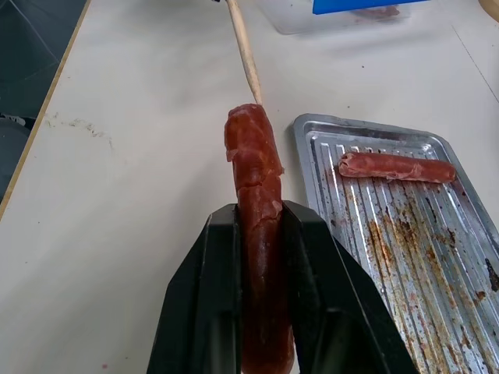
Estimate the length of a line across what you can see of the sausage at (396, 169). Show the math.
True span ≈ 1.7 cm
Opposite edges: (396, 178), (398, 156)
Apparent span = √((398 - 396)² + (178 - 156)²) = 22 px
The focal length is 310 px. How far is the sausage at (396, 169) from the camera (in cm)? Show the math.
Distance = focal length · true span / apparent span = 310 · 1.7 / 22 = 24.0 cm
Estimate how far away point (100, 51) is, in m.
0.253
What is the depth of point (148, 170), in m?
0.207
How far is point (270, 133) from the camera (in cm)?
10.6
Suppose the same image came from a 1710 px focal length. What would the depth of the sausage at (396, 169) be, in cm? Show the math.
Distance = focal length · true span / apparent span = 1710 · 1.7 / 22 = 132.1 cm
